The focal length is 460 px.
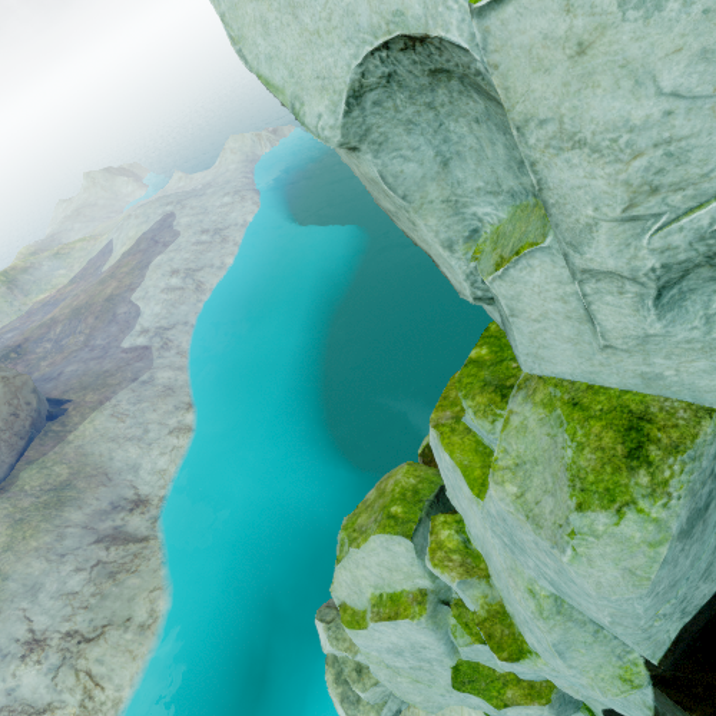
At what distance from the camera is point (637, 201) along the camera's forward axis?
218cm

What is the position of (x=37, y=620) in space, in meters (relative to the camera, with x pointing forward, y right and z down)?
(20.71, -14.94, 12.24)

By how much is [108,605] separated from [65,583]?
246 cm

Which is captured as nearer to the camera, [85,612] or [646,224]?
[646,224]

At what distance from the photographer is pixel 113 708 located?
1960 centimetres

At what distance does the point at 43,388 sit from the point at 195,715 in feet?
81.3

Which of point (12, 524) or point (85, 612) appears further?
point (12, 524)

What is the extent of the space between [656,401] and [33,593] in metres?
27.5

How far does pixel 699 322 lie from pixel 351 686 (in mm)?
15646

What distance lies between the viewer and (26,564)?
2214cm

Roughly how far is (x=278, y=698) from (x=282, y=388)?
17.6 meters

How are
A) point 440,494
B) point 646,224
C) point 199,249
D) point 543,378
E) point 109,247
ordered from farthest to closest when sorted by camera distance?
point 109,247 → point 199,249 → point 440,494 → point 543,378 → point 646,224

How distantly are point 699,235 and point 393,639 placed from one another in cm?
1155

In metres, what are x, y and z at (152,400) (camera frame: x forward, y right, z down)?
(31.87, -14.65, 3.00)

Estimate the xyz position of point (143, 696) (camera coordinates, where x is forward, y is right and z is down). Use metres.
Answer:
(20.04, -9.55, 15.04)

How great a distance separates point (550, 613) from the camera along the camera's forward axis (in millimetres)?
5894

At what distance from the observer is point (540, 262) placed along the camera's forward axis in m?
3.31

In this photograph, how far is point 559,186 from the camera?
238 centimetres

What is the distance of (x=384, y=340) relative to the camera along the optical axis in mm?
41349

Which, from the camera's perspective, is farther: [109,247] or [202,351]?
[109,247]

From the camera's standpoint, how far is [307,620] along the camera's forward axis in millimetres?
22570

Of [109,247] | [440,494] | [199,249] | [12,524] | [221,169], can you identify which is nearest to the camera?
[440,494]

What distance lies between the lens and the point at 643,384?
3.77 meters
